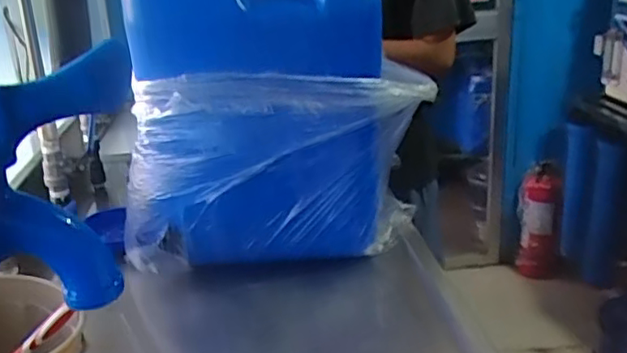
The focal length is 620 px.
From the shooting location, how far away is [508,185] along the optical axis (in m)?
2.53

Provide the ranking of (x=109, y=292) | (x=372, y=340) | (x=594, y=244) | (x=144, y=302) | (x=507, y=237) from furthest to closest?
(x=507, y=237) > (x=594, y=244) > (x=144, y=302) > (x=372, y=340) > (x=109, y=292)

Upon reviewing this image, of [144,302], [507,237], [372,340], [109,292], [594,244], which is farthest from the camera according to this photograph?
[507,237]

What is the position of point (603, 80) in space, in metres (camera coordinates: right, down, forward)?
(0.947, -0.317, 2.114)

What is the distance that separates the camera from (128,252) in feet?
2.84

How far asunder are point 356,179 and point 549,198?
1.69 m

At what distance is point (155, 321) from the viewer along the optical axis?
0.79 meters

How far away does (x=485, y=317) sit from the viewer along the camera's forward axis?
2108 millimetres

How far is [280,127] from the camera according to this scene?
75.5 cm

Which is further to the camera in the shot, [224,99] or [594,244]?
[594,244]

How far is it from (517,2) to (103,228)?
6.525 ft

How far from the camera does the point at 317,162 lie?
78.8 centimetres

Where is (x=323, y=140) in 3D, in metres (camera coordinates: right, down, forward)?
(0.011, -0.045, 0.778)

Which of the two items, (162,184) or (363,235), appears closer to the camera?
(162,184)

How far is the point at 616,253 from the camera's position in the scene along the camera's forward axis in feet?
7.08

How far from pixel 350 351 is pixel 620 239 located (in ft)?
5.71

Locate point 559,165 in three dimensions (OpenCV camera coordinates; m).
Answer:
(0.884, -0.040, 2.315)

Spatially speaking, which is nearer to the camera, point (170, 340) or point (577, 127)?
point (170, 340)

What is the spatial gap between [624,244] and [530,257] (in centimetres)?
31.7

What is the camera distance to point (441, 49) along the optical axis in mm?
1351

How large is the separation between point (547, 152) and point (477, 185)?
0.957 ft

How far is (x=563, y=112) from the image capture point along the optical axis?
2.53 m

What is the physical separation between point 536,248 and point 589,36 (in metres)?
0.88
